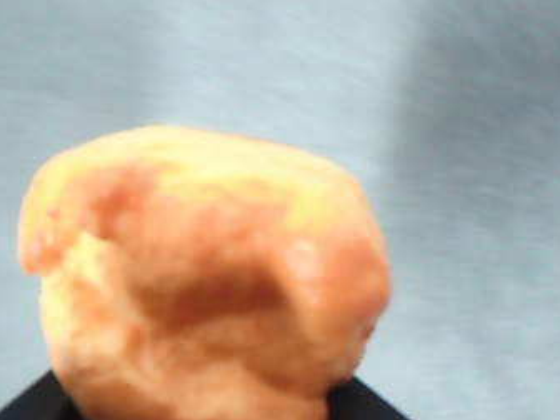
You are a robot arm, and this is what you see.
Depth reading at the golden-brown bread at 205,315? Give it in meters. By my estimate, the golden-brown bread at 205,315 is 0.090 m from the camera.
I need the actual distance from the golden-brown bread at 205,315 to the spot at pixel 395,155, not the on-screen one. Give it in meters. The vector from the golden-brown bread at 205,315 to the spot at pixel 395,155 has a length of 0.196 m.
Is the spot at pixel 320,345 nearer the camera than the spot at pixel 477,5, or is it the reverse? In the comparison between the spot at pixel 320,345 and the spot at pixel 477,5, the closer to the camera is the spot at pixel 320,345.
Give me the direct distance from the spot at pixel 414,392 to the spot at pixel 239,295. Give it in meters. The vector from the spot at pixel 414,392 to the spot at pixel 239,295 has a length of 0.202 m.
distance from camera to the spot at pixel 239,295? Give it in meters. In this image, the depth of the spot at pixel 239,295 is roughly 0.089 m.
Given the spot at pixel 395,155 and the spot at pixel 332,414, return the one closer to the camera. Between the spot at pixel 395,155 and the spot at pixel 332,414, the lens is nearest to the spot at pixel 332,414.
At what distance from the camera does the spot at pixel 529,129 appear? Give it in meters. In this image, the depth of the spot at pixel 529,129 is roughly 0.268 m.
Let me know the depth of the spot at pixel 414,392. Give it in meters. The range from the camera to the spot at pixel 414,392 is 0.277 m.
